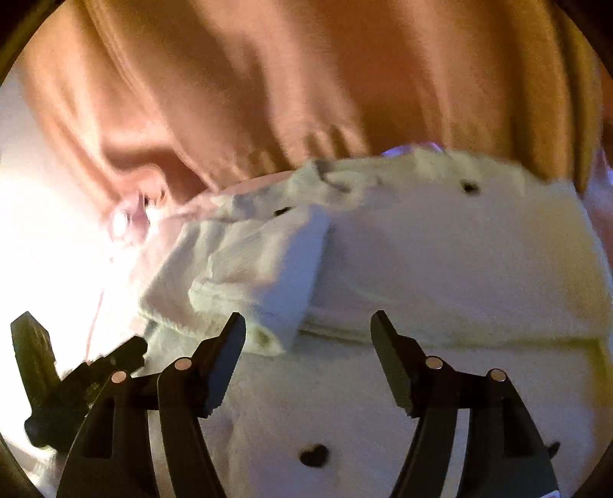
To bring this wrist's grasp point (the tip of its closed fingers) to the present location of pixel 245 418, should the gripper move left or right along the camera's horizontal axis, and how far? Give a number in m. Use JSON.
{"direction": "left", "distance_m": 0.051}

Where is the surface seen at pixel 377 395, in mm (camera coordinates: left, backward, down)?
(-45, -133, 90)

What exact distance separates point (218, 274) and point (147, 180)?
0.370 metres

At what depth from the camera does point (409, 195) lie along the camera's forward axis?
23.8 cm

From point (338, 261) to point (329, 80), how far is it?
217mm

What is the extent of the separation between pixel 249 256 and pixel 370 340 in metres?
0.124

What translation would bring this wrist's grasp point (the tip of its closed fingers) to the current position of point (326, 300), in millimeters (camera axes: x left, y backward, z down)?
(-15, -69, -2)

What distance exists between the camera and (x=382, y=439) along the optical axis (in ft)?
0.364

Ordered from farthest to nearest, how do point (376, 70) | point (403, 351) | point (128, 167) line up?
point (128, 167) → point (376, 70) → point (403, 351)

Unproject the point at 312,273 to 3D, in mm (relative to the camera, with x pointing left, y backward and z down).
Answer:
(-3, -195, 12)

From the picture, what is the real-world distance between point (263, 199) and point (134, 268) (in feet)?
1.105

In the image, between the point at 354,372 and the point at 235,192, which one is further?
the point at 235,192

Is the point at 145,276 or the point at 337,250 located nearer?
the point at 337,250

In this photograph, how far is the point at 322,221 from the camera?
235 mm

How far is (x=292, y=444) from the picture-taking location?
0.128m

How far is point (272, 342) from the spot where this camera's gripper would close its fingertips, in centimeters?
5.0

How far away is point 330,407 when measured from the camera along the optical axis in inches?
5.47

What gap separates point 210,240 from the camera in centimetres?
32.1

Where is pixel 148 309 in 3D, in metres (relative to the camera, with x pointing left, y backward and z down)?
(0.202, -0.245, 0.064)

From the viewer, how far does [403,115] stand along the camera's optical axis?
0.258 m

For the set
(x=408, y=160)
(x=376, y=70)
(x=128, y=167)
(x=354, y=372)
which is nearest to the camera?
(x=354, y=372)

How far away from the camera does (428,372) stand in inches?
2.59

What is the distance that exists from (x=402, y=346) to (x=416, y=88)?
0.300m

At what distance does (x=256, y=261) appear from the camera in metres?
0.198

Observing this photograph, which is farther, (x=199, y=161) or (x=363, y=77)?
(x=199, y=161)

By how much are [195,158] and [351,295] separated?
31.9cm

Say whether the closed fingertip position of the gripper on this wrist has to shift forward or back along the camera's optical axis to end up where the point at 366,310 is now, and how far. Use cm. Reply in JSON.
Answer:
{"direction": "forward", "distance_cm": 4.8}
